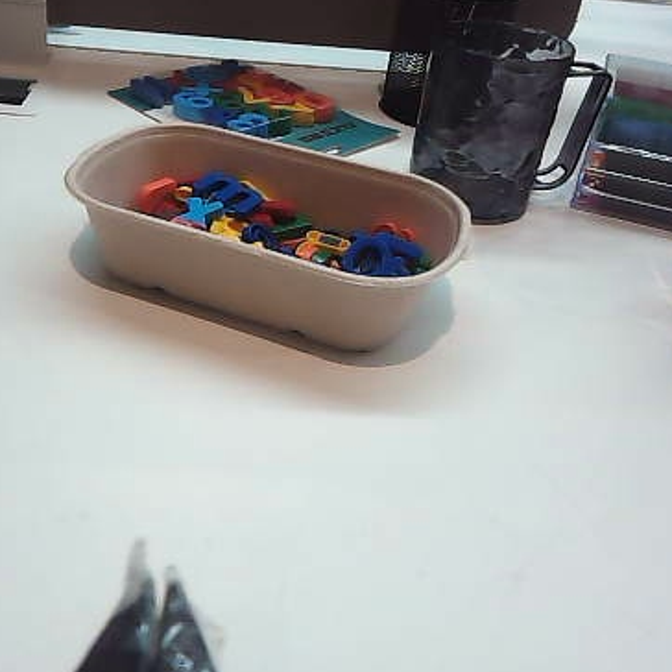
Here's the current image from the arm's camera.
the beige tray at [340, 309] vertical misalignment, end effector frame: 11.5 centimeters down
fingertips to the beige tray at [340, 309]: 26.0 centimeters
